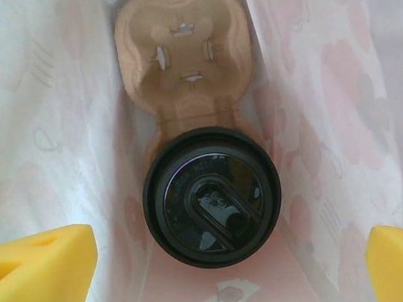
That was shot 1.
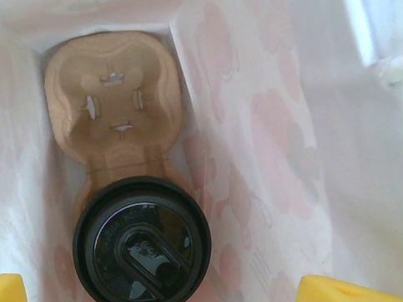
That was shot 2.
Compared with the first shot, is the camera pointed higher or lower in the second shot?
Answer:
Higher
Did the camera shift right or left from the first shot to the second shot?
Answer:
Right
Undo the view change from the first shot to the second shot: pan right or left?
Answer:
Left
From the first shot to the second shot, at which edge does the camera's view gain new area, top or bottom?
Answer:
Top
